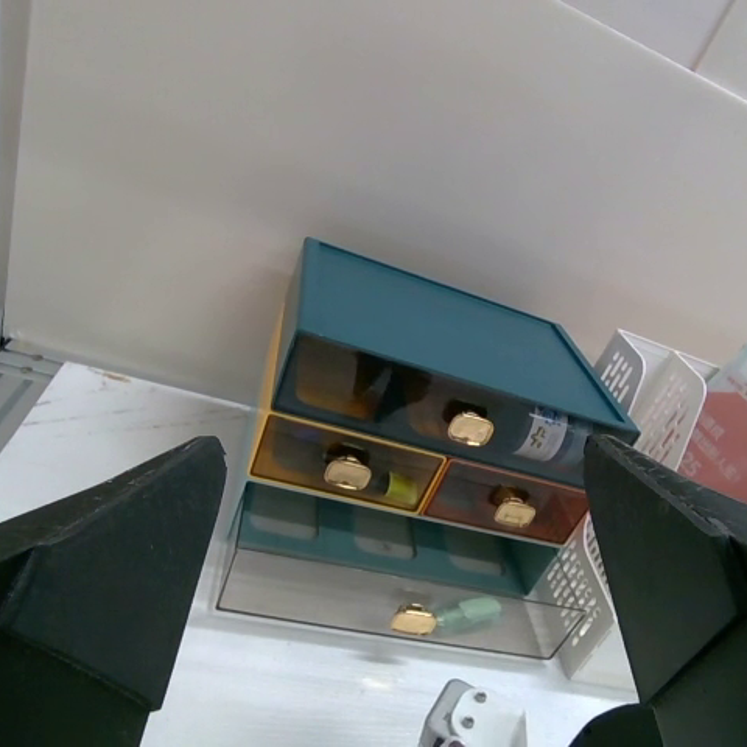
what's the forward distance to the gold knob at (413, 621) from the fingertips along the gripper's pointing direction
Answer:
8.5 cm
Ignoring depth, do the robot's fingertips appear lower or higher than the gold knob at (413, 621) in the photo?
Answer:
higher
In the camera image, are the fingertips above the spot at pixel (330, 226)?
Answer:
no
